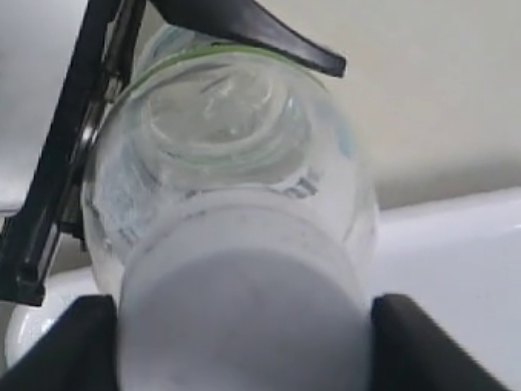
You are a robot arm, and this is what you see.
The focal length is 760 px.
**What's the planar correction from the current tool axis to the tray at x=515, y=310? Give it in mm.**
right by 120, down by 106

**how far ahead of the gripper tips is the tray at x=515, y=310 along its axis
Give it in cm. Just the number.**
17.7

